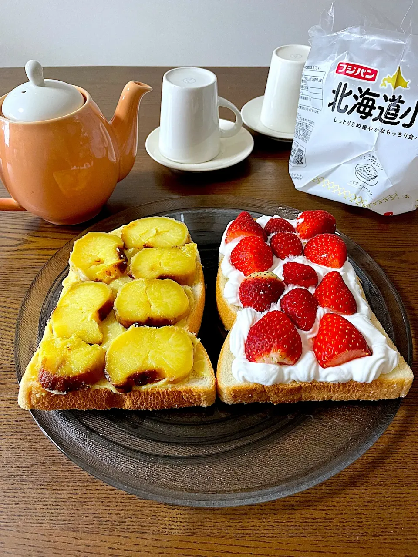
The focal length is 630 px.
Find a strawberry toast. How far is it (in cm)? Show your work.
Pixel: (298, 317)
Edge pixels: (234, 220), (353, 399)
Apparent span = sqrt((353 - 234)^2 + (399 - 220)^2) = 215 px
Real span: about 15.7 cm
Distance from the camera = focal length * real span / apparent span = 630 * 15.7 / 215 = 46.0 cm
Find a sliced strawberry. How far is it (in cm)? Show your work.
Pixel: (274, 340)
Edge pixels: (247, 338), (301, 342)
Apparent span = sqrt((301 - 247)^2 + (342 - 338)^2) = 54 px
Real span: about 3.8 cm
Distance from the camera = focal length * real span / apparent span = 630 * 3.8 / 54 = 44.3 cm
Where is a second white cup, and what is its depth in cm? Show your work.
Pixel: (193, 116)
Edge pixels: (190, 67), (194, 163)
Apparent span = sqrt((194 - 190)^2 + (163 - 67)^2) = 96 px
Real span: about 9.5 cm
Distance from the camera = focal length * real span / apparent span = 630 * 9.5 / 96 = 62.3 cm
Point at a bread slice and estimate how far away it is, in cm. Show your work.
Pixel: (311, 389)
Edge pixels: (216, 385), (412, 380)
Apparent span = sqrt((412 - 216)^2 + (385 - 380)^2) = 196 px
Real span: about 14.0 cm
Distance from the camera = focal length * real span / apparent span = 630 * 14.0 / 196 = 45.0 cm
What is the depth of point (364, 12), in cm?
55.5
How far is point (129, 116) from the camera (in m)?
0.58
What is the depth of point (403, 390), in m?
0.45
